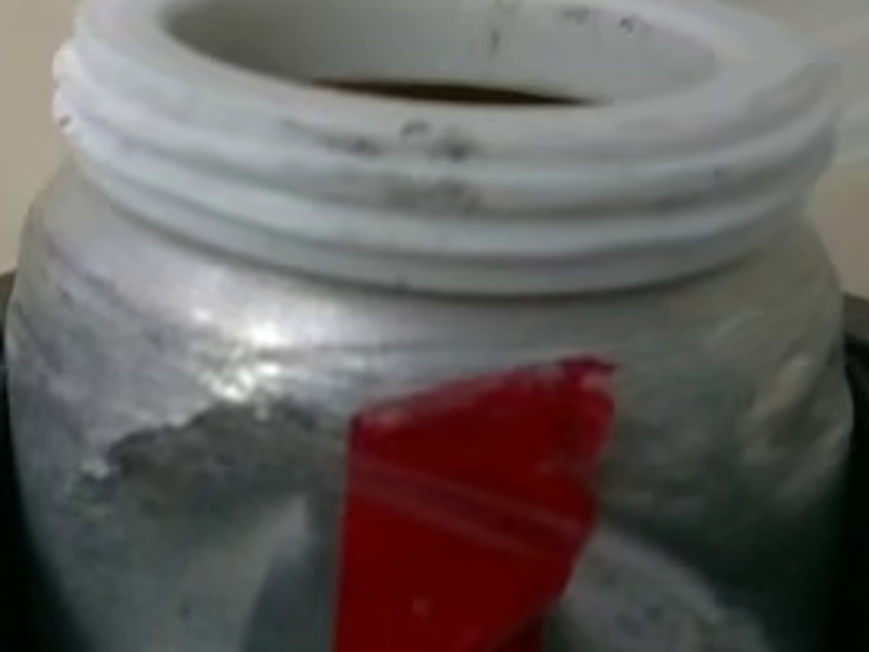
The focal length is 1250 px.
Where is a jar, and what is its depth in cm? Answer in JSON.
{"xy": [420, 565], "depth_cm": 5.9}
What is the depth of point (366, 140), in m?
0.056
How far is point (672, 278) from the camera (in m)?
0.060
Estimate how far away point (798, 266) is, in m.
0.068
